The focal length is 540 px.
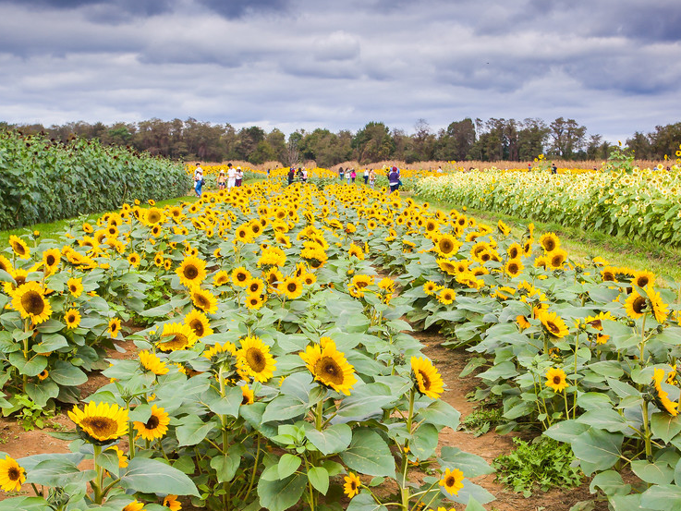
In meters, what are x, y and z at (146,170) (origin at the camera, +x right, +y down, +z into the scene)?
(-6.69, -2.93, 18.42)

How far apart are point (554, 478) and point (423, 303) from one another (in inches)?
114

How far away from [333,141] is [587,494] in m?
75.5

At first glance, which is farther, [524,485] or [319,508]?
[524,485]

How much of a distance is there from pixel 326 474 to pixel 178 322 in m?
1.13

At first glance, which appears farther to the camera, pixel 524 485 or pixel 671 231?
pixel 671 231

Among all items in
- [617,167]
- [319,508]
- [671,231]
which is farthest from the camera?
[617,167]

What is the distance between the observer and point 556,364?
2877mm

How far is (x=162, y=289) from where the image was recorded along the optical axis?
584 cm

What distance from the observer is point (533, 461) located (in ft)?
9.26

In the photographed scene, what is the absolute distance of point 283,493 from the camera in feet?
6.58

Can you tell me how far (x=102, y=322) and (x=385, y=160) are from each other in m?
64.2

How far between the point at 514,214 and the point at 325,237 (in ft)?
29.6

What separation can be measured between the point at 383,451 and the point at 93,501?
0.97 metres

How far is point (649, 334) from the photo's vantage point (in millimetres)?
2710

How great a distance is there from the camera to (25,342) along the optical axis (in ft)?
9.98

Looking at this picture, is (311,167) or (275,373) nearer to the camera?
(275,373)

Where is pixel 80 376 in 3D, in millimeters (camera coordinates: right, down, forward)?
(-1592, 742, 3245)

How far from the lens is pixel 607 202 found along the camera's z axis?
10170 millimetres

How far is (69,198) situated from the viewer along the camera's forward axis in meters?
12.0

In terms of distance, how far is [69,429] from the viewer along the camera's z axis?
3063mm

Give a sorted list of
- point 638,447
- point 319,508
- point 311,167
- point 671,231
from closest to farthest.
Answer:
1. point 319,508
2. point 638,447
3. point 671,231
4. point 311,167

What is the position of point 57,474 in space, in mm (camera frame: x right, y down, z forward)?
(-845, 654, 1575)
